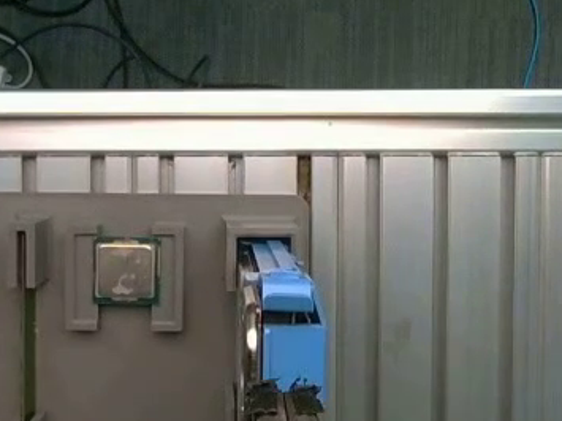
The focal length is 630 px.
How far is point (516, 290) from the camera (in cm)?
36.5
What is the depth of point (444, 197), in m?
0.365
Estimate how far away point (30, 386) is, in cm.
35.2
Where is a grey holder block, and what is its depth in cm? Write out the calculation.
Pixel: (168, 311)
Edge pixels: (167, 331), (169, 224)
Size in the image = sqrt((169 - 167)^2 + (331 - 224)^2) = 107 px
Real size: about 5.9 cm
Distance from the camera = focal length * real size / size in the image = 630 * 5.9 / 107 = 34.7 cm
